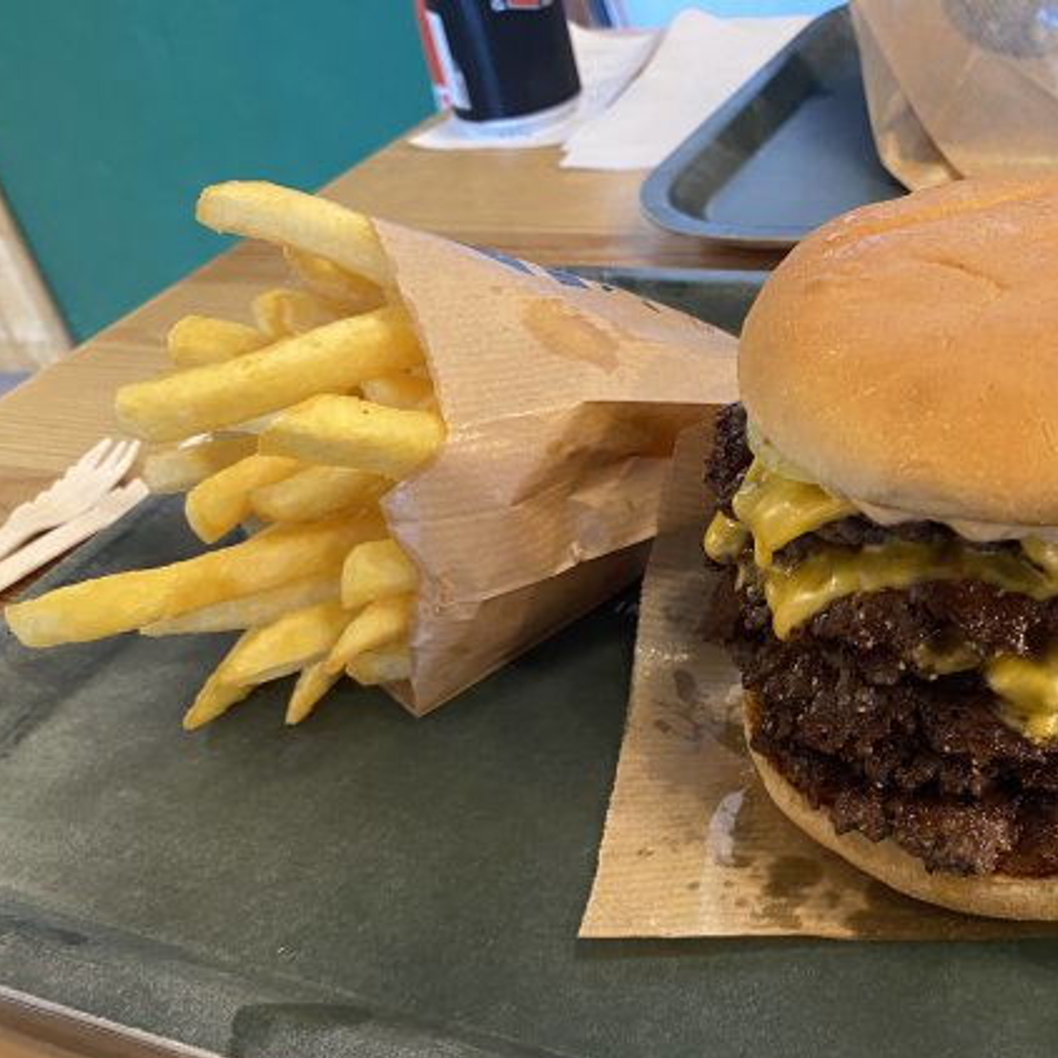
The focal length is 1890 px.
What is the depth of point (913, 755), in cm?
34.1
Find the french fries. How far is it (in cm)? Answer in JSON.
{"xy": [279, 470], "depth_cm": 38.8}
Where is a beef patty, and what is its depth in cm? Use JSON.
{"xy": [989, 763], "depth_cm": 33.4}
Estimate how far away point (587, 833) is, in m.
0.379
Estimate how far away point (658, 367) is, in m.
0.411
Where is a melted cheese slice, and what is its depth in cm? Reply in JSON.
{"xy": [1041, 570], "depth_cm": 32.3}
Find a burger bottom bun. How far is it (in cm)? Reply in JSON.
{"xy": [1016, 888], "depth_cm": 33.8}
